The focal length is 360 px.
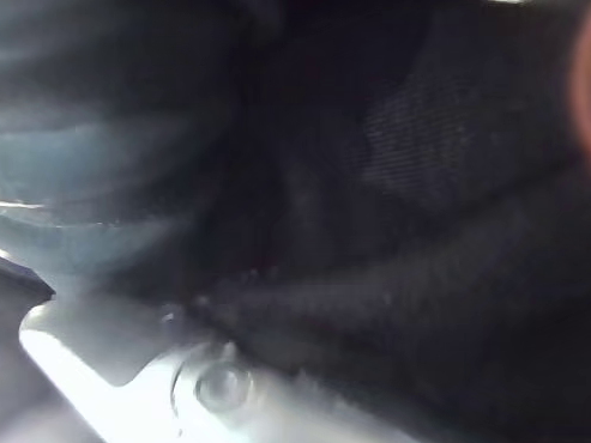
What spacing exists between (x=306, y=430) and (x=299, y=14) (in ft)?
0.237

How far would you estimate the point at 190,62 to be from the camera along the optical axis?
0.216ft

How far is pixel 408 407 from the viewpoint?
0.054 metres

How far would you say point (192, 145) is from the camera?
6.6 cm

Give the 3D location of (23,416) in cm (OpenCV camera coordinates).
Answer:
(-6.9, 5.0, 9.1)

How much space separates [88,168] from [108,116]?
18 mm

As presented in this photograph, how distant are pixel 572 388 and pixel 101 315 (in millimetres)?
91

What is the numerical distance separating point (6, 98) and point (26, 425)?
0.085 metres

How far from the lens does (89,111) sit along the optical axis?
0.274 ft

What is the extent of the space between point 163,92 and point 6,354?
0.073 m

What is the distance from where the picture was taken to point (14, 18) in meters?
0.087

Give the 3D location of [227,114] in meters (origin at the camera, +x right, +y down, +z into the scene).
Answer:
(-0.013, -0.021, 0.071)

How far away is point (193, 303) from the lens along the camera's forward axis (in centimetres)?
6.6

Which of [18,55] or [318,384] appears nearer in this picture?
[318,384]

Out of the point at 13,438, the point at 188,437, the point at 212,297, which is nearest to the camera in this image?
the point at 188,437

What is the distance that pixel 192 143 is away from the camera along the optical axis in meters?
0.066

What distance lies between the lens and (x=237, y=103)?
74 millimetres

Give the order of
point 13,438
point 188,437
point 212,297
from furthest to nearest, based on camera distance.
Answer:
point 13,438, point 212,297, point 188,437

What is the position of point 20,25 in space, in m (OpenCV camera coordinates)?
(-0.067, -0.048, 0.088)

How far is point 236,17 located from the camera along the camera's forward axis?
0.071 m

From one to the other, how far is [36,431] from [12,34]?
0.098 meters

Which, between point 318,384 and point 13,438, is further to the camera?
point 13,438
